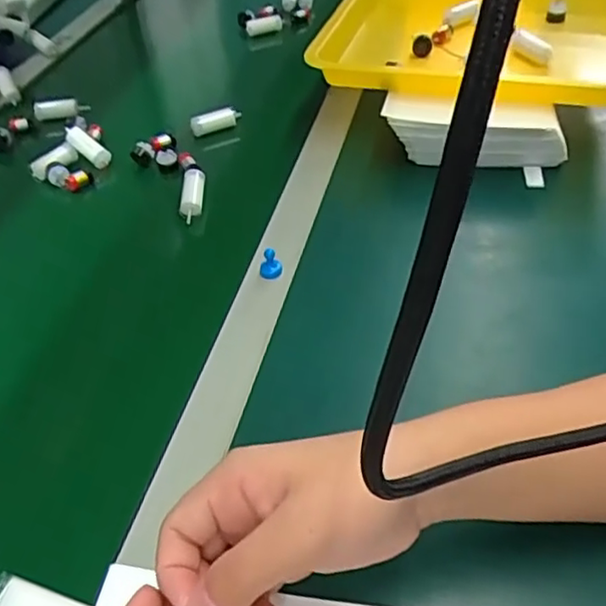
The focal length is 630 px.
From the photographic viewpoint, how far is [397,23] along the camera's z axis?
2.626 ft

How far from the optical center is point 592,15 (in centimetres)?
74.6

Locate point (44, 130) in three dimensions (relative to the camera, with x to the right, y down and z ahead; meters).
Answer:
(-0.321, -0.214, 0.779)

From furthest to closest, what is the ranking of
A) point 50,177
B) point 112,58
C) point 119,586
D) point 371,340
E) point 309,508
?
1. point 112,58
2. point 50,177
3. point 371,340
4. point 119,586
5. point 309,508

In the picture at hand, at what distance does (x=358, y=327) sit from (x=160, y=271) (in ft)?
1.101

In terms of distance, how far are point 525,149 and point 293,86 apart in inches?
20.86

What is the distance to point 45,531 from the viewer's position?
81.1cm

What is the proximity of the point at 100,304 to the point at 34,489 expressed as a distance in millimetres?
259

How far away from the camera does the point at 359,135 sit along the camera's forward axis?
2.014 ft

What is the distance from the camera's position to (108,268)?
0.786m

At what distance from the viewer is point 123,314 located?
2.619ft

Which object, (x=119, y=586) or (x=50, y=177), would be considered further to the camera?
(x=50, y=177)

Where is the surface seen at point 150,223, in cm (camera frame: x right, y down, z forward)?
(-17.5, -9.2, 72.3)

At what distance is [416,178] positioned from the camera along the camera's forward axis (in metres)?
0.619

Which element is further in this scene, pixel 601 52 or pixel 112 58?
pixel 112 58

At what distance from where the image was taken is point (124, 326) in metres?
0.804

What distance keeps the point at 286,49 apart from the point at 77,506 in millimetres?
738

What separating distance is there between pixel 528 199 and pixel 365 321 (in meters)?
0.213

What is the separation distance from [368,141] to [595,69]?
316 millimetres

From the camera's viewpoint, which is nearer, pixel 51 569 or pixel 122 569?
pixel 122 569

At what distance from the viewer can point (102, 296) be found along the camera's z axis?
799mm

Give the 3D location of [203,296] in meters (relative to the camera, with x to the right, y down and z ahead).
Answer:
(-0.121, -0.008, 0.766)

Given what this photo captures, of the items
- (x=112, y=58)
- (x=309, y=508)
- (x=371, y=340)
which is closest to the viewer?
(x=309, y=508)
